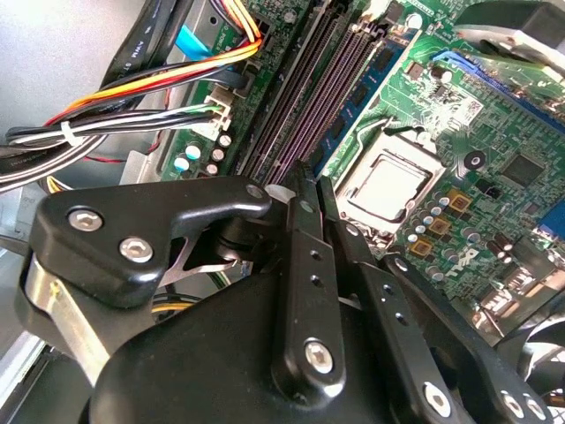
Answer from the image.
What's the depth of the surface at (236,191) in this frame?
0.111 m or so.
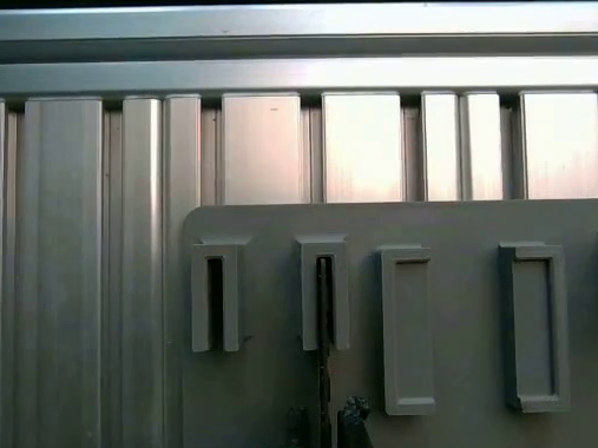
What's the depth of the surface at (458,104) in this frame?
0.188 m or so.
